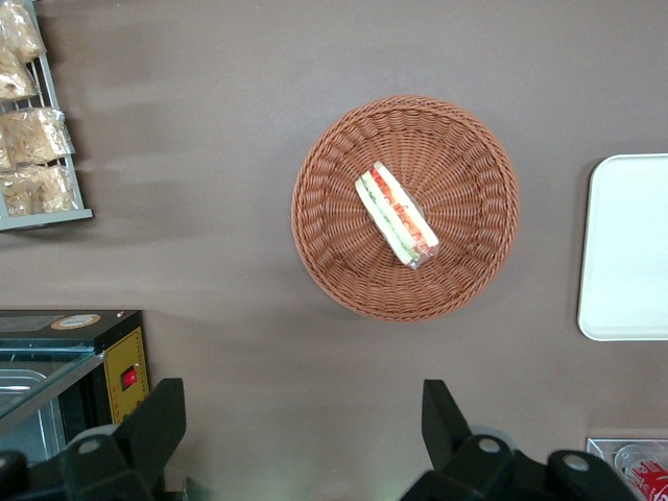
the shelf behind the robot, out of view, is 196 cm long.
**Work out how far the spot at (559, 126) is from the camera's viewpoint. No need to be exact.**
About 21 inches

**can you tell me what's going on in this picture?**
a robot gripper is over a grey surface with a wrapped sandwich in a round wicker basket, a white tray, a rack of bagged food, a black and yellow appliance and a red can around it.

**Of the basket near (459, 137) and the spot at (271, 387), which lies nearer to the camera?**
The basket near (459, 137)

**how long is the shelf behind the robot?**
the shelf is 196 cm long.

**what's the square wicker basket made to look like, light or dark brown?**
it's round, not square, and reddish brown

**What's the distance to the sandwich near (398, 215) from the camera position? No need to be exact.**
About 19 inches

